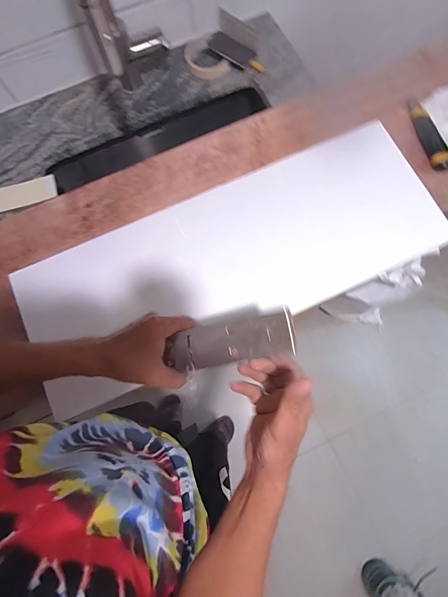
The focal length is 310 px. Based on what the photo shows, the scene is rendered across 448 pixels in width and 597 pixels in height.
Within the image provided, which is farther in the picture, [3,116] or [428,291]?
[428,291]

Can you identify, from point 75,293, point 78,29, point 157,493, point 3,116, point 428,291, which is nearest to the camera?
point 157,493

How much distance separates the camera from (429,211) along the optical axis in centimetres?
54.4

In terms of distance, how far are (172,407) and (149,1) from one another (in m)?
1.23

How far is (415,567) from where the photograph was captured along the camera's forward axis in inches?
43.34

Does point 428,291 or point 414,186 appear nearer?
point 414,186

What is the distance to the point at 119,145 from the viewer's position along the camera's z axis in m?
0.74

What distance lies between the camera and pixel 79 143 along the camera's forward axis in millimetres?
655

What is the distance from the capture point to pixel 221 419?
1.31 meters

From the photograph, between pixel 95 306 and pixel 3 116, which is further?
pixel 3 116

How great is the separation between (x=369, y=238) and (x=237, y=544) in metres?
0.49

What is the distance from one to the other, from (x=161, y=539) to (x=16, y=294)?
438 millimetres

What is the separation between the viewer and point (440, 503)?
1284mm

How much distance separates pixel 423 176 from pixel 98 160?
2.254 feet

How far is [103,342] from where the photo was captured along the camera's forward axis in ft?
1.25

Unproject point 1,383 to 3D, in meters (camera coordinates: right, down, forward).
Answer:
(-0.255, 0.099, 0.367)

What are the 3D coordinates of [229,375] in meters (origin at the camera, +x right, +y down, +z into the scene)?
(0.026, 0.341, 1.363)

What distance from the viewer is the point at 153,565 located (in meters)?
0.34

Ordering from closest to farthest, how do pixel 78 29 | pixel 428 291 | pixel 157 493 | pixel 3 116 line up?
pixel 157 493 → pixel 78 29 → pixel 3 116 → pixel 428 291

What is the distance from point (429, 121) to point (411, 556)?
1.49m

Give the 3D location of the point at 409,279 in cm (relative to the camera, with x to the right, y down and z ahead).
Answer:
(51.4, -5.0, 84.9)

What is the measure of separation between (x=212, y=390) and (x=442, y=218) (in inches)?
41.75

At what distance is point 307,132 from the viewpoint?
2.014 feet
